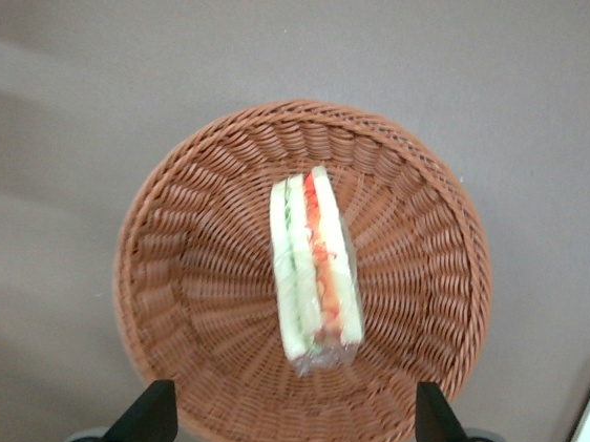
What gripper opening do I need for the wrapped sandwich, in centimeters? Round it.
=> 5 cm.
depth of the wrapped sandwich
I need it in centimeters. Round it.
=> 25 cm.
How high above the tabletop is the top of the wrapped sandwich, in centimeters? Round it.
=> 13 cm.
